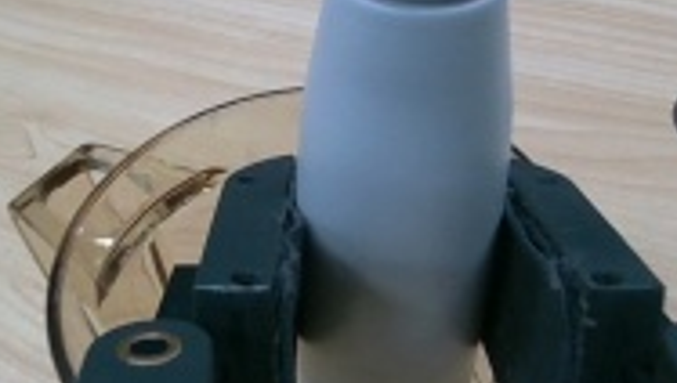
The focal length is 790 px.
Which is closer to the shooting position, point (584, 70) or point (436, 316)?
point (436, 316)

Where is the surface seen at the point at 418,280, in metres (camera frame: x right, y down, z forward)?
(0.009, 0.010, 0.089)

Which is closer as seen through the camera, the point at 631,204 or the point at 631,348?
the point at 631,348

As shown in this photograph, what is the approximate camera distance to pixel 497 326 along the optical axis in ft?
0.311

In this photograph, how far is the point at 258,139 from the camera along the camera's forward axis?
0.453ft

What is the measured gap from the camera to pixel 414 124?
82 millimetres

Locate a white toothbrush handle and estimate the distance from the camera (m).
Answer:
(407, 128), 0.082 m

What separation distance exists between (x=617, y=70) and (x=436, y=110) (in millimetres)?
241

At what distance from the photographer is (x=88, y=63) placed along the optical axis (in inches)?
12.72

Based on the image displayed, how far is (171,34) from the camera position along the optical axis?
0.335 metres

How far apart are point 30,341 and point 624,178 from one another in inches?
7.56

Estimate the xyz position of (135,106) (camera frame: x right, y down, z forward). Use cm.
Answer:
(-7.8, -3.3, 30.2)

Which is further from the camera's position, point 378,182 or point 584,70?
point 584,70

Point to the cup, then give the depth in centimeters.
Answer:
(157, 229), 12.9 centimeters

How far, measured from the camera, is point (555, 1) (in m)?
0.334

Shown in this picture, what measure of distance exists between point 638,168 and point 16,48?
0.256 metres

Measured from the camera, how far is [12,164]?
0.283 m

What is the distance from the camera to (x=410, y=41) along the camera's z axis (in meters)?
0.078
